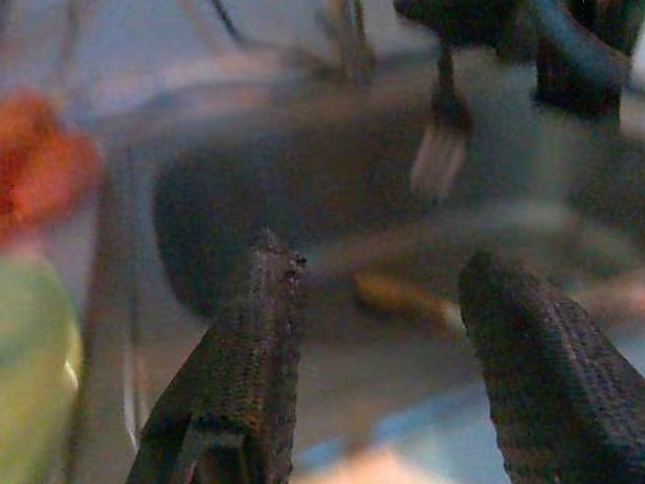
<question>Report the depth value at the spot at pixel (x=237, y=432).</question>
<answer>6.0 cm.</answer>
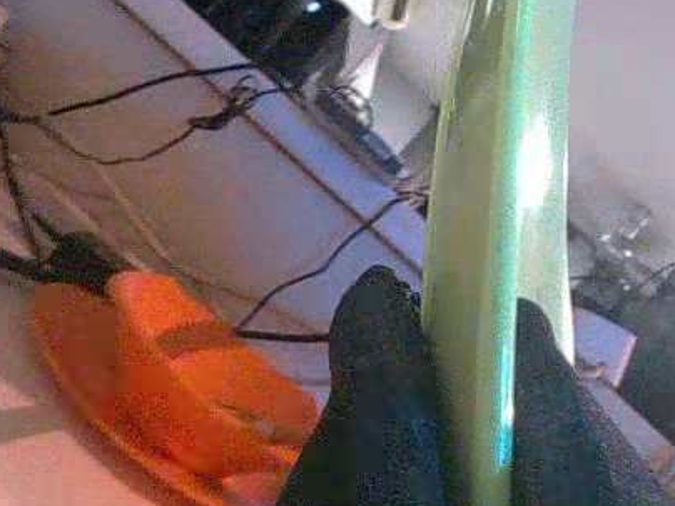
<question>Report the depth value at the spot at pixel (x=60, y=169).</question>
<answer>58.9 cm.</answer>
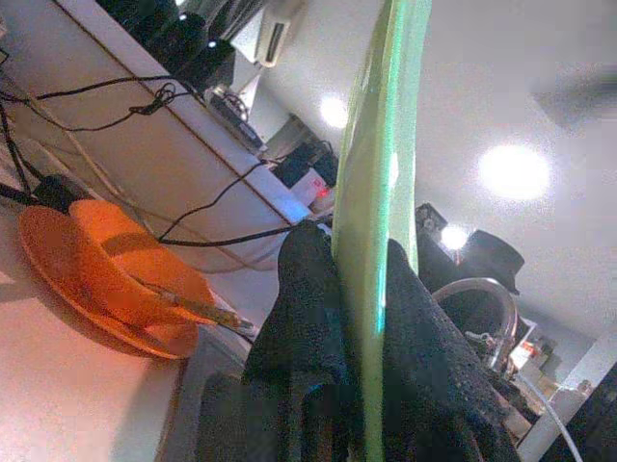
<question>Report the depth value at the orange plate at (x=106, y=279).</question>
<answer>32.1 cm.</answer>
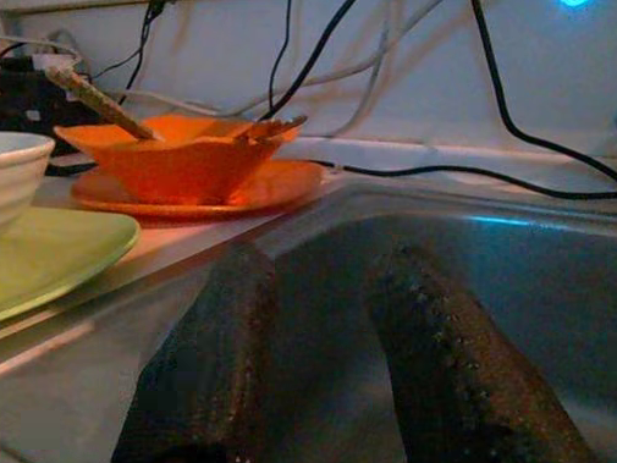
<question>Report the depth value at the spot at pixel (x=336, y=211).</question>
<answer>40.0 cm.</answer>
